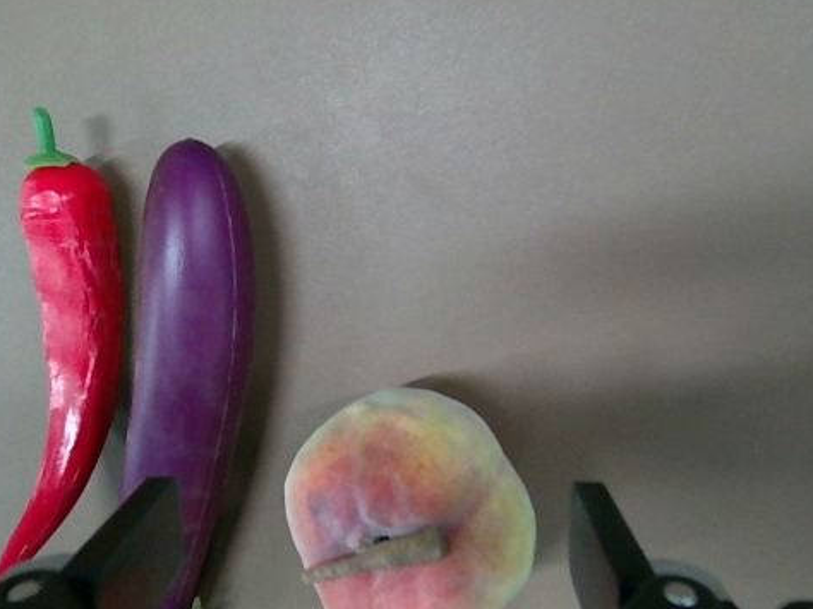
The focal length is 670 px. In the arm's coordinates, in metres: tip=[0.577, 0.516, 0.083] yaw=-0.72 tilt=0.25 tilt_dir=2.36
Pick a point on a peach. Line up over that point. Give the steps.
Peach: at (409, 518)
Where the gripper would land: (408, 456)
Gap right in the image ~ 0.001 m
Gap up in the image ~ -0.016 m
Image right, in the arm's axes = (cos(yaw), sin(yaw)) = (cos(-0.72), sin(-0.72)) = (0.752, -0.659)
Image up, in the arm's axes = (-sin(yaw), cos(yaw)) = (0.659, 0.752)
Move = gap right * image right + gap up * image up = 0.001 * (0.752, -0.659) + (-0.016) * (0.659, 0.752) = (-0.010, -0.013) m
Goal = tip + move = (0.577, 0.516) + (-0.010, -0.013) = (0.567, 0.503) m
Length of the move = sqrt((-0.010)**2 + (-0.013)**2) = 0.016 m
Lined up before moving (within 0.02 m)? 0.016 < 0.02, so yes
